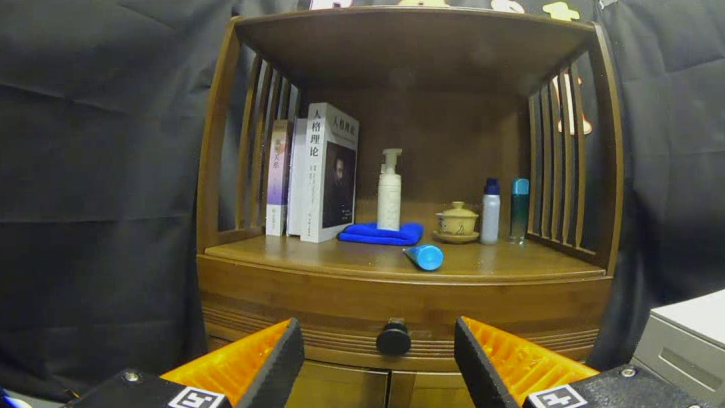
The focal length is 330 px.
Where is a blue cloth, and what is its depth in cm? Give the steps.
Position in the image: (362, 233)
Endpoints: (339, 234), (421, 234)
Size in the image = 421 - 339 = 82 px
Real size: about 14.5 cm
Depth = focal length * real size / size in the image = 330 * 14.5 / 82 = 58.4 cm
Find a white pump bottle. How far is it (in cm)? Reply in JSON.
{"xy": [389, 180], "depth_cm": 62.0}
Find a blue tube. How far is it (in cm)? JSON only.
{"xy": [424, 255], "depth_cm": 38.2}
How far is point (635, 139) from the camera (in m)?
1.012
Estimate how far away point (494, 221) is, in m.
0.576
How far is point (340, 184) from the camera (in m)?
0.623
